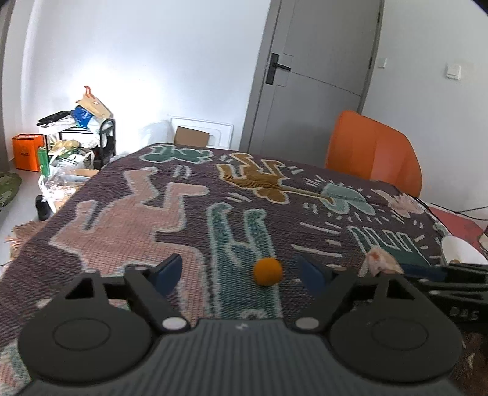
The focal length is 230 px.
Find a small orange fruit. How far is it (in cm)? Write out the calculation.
Pixel: (267, 271)
Endpoints: (252, 272), (282, 272)
Size in pixels = 282 - 252 = 30 px
Real size ≈ 2.5 cm
Distance from the camera = focal length · real size / size in pixels = 230 · 2.5 / 30 = 19.2 cm
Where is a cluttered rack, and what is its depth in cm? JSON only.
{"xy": [82, 131], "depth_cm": 130.8}
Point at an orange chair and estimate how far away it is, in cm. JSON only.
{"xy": [374, 152], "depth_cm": 74.9}
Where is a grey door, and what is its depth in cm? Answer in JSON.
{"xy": [317, 76], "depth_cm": 140.7}
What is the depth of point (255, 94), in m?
1.476
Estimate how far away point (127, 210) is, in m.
0.238
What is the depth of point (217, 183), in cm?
33.3
